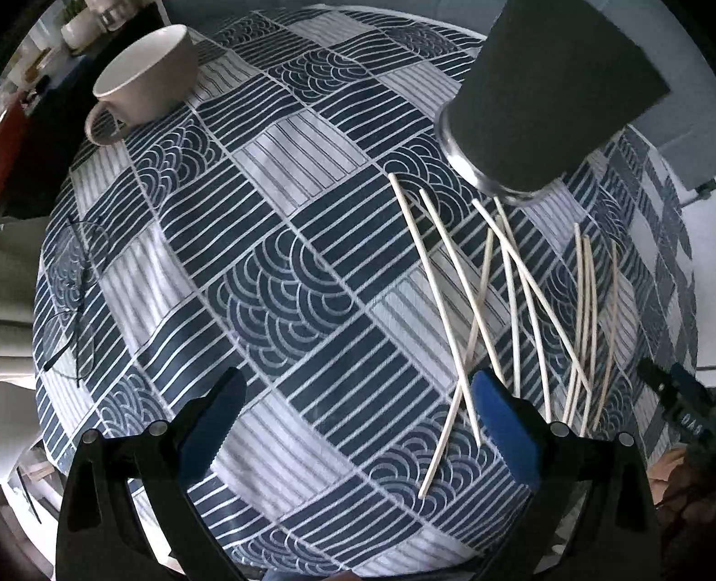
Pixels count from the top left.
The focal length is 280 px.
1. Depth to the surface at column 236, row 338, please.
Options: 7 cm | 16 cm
16 cm
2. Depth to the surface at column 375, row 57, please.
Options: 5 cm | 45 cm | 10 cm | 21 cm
21 cm
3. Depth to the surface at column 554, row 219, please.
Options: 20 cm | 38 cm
20 cm
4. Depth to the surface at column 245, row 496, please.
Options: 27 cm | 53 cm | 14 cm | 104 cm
14 cm
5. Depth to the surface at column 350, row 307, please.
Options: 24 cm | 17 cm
17 cm
